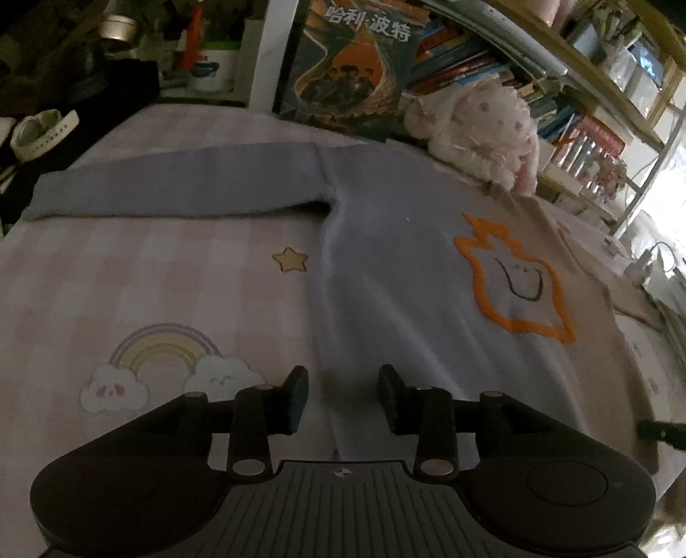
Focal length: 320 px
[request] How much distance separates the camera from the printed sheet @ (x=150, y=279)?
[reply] Seen from the camera, the printed sheet @ (x=150, y=279) lies at a depth of 7.2 in.
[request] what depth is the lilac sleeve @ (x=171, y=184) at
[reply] The camera sees the lilac sleeve @ (x=171, y=184) at a depth of 10.0 in.
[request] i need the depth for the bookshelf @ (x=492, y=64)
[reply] From where the picture was taken, the bookshelf @ (x=492, y=64) is about 17.1 in away.
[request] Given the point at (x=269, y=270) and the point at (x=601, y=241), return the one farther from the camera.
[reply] Out of the point at (x=269, y=270) and the point at (x=601, y=241), the one further from the camera is the point at (x=601, y=241).
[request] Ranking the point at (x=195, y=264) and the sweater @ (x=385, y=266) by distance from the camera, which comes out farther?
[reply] Between the point at (x=195, y=264) and the sweater @ (x=385, y=266), the more distant from the lens is the sweater @ (x=385, y=266).
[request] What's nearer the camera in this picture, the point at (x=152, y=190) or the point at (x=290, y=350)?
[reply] From the camera's viewpoint, the closer of the point at (x=152, y=190) and the point at (x=290, y=350) is the point at (x=290, y=350).
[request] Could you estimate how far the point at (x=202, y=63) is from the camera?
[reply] Seen from the camera, the point at (x=202, y=63) lies at a depth of 16.0 in.
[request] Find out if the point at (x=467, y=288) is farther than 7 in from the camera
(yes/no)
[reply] yes
